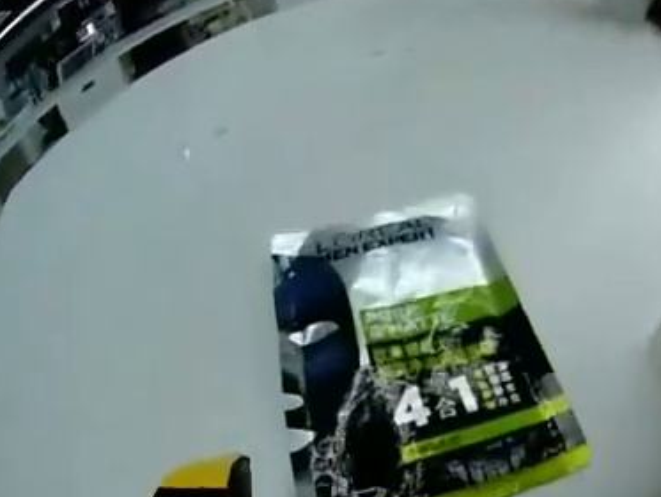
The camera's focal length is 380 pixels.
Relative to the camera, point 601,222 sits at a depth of 17.8 cm.
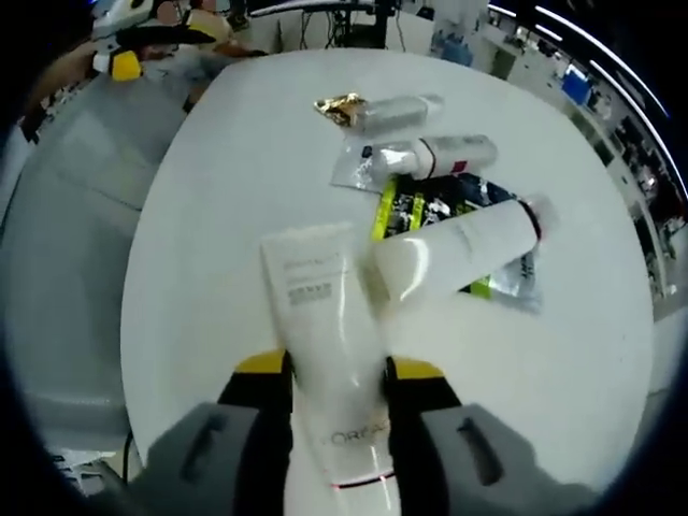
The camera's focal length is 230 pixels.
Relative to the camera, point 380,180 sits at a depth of 17.3 cm.
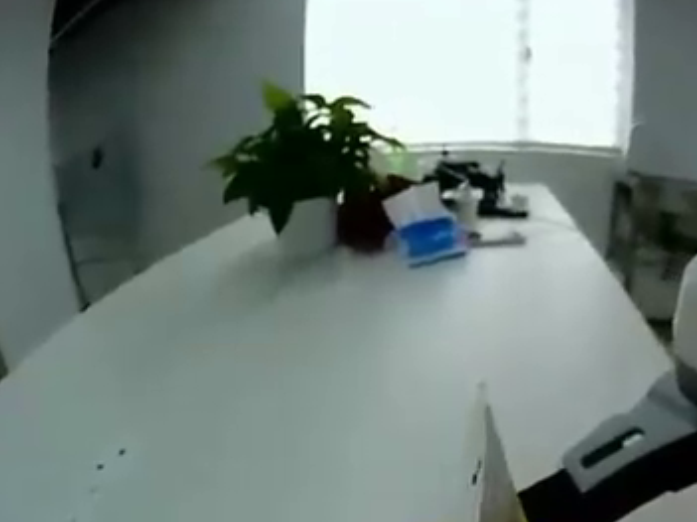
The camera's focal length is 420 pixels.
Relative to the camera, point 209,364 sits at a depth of 52.9 cm.
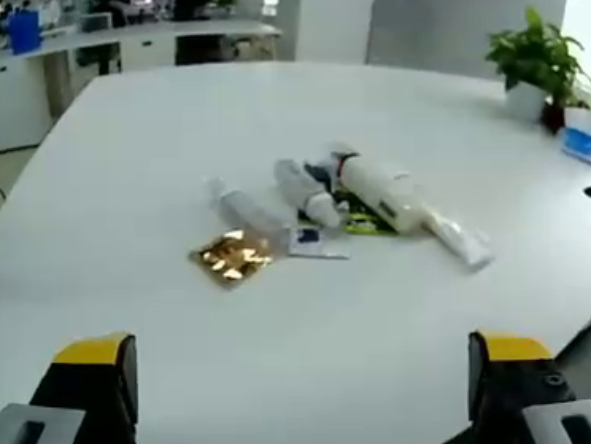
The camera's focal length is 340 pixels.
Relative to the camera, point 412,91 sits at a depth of 95.8 cm.
